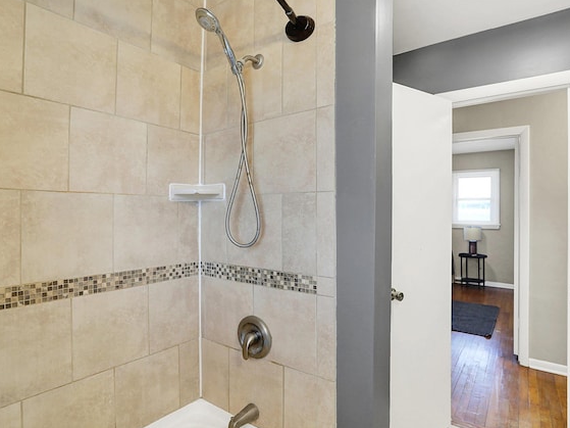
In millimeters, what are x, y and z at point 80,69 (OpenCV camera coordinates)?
(-768, -538, 1186)

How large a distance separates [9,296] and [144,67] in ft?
3.35

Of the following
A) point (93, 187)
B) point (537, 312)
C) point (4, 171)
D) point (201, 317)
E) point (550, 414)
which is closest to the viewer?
point (4, 171)

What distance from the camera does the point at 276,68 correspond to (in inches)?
54.2

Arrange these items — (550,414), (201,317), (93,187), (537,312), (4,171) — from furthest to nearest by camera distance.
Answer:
(537,312), (550,414), (201,317), (93,187), (4,171)

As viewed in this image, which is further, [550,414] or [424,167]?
[550,414]

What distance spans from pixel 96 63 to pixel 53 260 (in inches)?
30.1

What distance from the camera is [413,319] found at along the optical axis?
73.1 inches

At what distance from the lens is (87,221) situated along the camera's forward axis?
3.97 feet

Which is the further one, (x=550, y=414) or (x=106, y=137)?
(x=550, y=414)

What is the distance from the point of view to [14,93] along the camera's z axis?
3.37ft

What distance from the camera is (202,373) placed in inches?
64.6

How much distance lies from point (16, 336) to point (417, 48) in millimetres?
2907

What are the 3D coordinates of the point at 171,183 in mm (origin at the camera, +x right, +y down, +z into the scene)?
(-535, -144, 1510)

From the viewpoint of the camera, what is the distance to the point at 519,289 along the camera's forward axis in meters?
3.19

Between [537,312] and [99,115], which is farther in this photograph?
[537,312]

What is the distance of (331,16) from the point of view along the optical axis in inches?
49.0

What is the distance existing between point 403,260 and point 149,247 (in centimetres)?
131

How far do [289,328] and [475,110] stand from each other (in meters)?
3.14

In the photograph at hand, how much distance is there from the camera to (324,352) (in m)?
1.24

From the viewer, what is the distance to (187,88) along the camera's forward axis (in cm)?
158

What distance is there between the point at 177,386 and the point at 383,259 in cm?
114

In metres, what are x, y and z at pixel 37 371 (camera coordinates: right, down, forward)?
(-0.85, 0.54, 1.08)
